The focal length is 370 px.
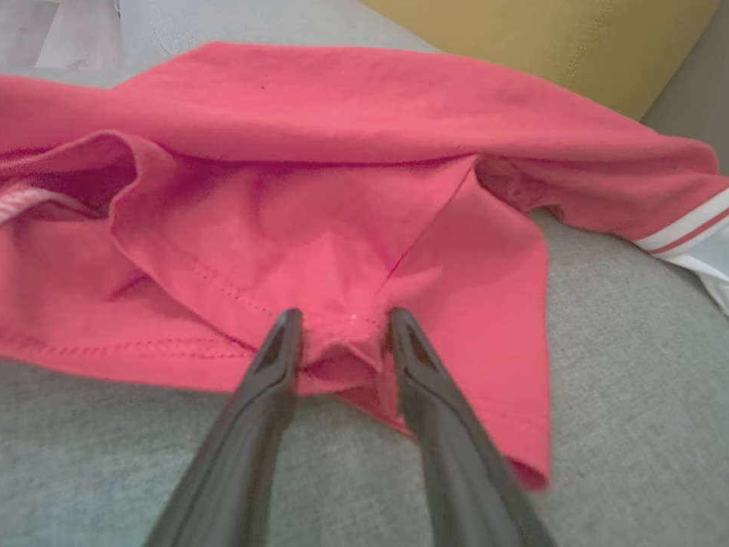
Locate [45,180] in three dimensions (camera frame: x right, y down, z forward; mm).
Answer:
(-97, -28, 106)

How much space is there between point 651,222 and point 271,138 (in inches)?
8.20

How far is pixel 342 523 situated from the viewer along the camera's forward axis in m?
0.08

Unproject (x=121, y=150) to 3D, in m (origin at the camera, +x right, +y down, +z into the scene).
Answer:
(-0.073, -0.037, 0.108)

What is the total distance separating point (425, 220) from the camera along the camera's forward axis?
0.14 m

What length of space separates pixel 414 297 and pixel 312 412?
51 millimetres

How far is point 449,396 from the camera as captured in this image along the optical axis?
0.08 metres

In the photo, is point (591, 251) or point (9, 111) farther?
point (591, 251)

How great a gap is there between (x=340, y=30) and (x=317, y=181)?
0.56 metres

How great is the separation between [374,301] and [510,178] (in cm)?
10.5

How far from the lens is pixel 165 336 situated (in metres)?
0.10

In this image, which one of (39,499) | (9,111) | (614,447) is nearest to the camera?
(39,499)

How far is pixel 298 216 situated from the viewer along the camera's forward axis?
13.4 cm

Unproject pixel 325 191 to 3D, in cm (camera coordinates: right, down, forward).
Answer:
(-1.4, -2.9, 13.5)

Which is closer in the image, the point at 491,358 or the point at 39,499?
the point at 39,499

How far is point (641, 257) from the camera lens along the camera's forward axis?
8.51 inches

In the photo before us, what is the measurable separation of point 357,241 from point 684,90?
925 mm

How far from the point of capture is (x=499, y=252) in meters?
0.16

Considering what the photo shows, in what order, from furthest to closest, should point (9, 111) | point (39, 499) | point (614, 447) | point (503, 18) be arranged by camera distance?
point (503, 18)
point (614, 447)
point (9, 111)
point (39, 499)

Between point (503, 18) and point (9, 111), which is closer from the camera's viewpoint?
point (9, 111)

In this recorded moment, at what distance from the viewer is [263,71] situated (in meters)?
0.17

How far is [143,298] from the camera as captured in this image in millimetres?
108

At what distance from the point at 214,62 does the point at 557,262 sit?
18.4cm
